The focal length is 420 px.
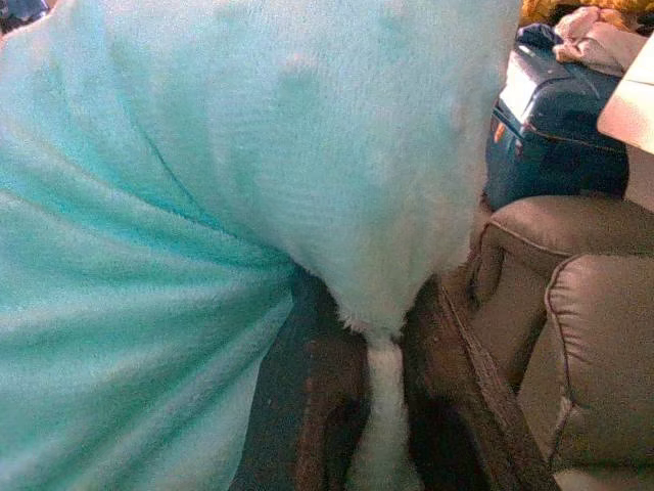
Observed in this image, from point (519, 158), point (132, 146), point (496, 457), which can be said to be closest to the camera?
point (496, 457)

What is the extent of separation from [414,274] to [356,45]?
3.7 cm

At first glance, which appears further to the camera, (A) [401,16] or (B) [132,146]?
(B) [132,146]

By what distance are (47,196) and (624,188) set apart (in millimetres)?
981

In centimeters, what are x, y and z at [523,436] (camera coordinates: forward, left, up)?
(6.0, -2.8, -2.8)

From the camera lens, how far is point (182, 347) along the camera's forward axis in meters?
0.088

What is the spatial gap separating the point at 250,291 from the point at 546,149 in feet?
2.918

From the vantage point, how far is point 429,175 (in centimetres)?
6.2

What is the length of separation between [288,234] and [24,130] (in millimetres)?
76

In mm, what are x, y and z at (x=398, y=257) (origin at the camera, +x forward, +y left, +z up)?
(65, -11, -2)

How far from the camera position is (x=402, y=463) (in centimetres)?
7.0

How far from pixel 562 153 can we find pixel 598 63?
22.9 cm

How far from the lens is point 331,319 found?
6.7 centimetres

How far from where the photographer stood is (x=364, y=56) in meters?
0.062

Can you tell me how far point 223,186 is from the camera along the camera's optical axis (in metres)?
0.078

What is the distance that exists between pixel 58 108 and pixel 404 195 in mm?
87

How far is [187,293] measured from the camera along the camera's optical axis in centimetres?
8.9

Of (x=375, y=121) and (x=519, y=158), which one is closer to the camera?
(x=375, y=121)

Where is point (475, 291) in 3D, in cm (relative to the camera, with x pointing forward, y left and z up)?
(94.0, -33.0, -10.6)

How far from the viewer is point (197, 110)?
7.3 centimetres

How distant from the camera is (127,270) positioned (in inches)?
3.49

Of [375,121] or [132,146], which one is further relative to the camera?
[132,146]

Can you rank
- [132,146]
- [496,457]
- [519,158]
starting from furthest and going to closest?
[519,158] → [132,146] → [496,457]
